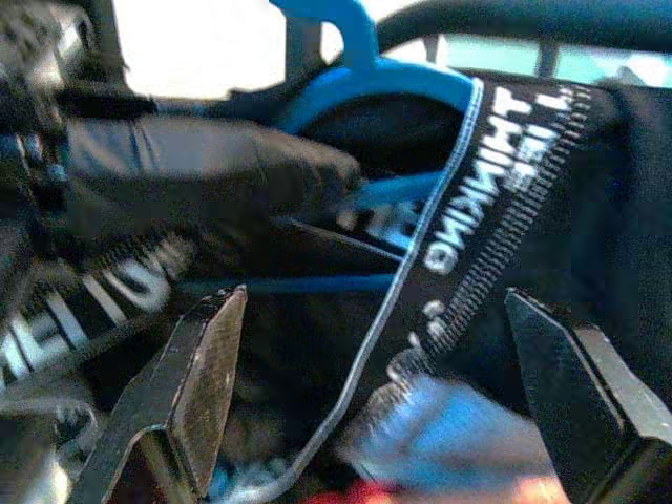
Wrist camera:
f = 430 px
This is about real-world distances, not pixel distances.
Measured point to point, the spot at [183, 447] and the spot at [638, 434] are 71 mm apart.
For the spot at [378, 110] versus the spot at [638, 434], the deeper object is the spot at [378, 110].
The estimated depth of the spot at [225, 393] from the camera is 89 mm.
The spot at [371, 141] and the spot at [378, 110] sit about 13 mm from each other.
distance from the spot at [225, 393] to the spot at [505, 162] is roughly 131 mm
